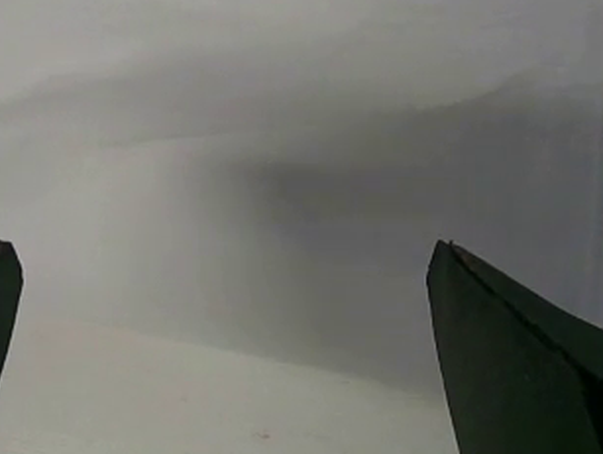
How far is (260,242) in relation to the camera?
23.2cm

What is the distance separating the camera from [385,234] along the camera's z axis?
21.9 cm

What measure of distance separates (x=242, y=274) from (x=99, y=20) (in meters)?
0.087

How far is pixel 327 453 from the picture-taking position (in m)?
0.258

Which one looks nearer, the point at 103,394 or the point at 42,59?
the point at 42,59

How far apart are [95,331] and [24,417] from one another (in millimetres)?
59

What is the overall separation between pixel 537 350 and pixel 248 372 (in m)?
0.165

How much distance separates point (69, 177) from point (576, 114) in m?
0.151

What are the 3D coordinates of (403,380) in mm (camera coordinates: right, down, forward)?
(30, 46, 237)

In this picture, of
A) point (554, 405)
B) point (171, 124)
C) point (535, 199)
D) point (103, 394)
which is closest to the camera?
point (554, 405)

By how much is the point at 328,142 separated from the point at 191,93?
0.138 ft

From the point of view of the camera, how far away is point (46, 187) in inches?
9.70

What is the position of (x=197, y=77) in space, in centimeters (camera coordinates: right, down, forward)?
(-3.0, -4.2, 21.5)

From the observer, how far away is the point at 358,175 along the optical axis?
21.4 cm

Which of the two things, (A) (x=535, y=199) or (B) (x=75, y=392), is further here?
(B) (x=75, y=392)

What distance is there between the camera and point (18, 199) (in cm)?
25.2

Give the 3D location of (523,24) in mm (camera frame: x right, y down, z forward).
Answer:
(53, -49, 185)

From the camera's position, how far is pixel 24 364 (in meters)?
0.283

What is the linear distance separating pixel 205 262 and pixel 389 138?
0.237 feet

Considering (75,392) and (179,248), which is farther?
(75,392)

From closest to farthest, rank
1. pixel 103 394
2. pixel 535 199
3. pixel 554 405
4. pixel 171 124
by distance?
pixel 554 405
pixel 535 199
pixel 171 124
pixel 103 394

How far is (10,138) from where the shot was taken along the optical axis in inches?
9.54

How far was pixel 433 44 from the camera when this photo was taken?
19.3 centimetres
